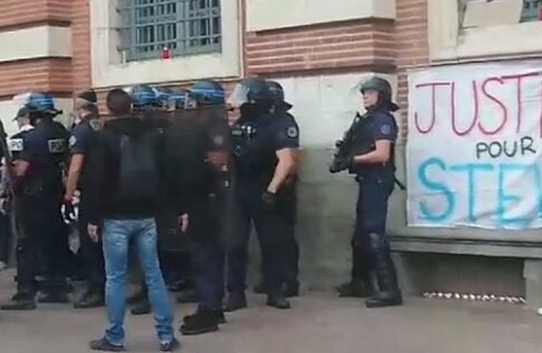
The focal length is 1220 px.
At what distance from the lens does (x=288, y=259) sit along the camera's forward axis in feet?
35.4

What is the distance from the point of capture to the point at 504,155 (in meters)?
10.3

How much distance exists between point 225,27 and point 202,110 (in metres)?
3.02

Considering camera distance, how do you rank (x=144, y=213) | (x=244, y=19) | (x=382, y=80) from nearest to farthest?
1. (x=144, y=213)
2. (x=382, y=80)
3. (x=244, y=19)

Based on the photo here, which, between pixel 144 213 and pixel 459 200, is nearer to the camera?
pixel 144 213

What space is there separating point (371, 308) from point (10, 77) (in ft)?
21.8

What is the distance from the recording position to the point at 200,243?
9233 millimetres

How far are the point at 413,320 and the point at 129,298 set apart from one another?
8.94 feet

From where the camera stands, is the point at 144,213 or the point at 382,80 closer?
the point at 144,213

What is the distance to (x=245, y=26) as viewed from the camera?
12238mm

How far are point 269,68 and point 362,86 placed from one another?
1785 mm

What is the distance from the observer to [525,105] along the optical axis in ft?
33.3

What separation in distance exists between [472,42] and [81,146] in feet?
11.5

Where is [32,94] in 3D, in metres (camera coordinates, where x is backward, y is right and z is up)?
(-11.36, -2.22, 0.76)

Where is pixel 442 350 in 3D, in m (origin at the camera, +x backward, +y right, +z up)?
(-8.33, 1.17, -1.19)

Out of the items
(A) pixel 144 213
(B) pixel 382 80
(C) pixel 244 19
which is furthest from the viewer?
(C) pixel 244 19

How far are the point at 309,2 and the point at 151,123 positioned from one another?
3263mm

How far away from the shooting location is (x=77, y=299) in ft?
37.7

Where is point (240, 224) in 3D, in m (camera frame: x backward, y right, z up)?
(-10.53, -0.27, -0.41)

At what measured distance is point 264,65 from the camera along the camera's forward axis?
11.9 metres

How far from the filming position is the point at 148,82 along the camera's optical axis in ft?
43.9

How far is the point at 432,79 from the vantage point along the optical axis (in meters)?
10.8

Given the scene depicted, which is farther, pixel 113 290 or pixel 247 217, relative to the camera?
pixel 247 217
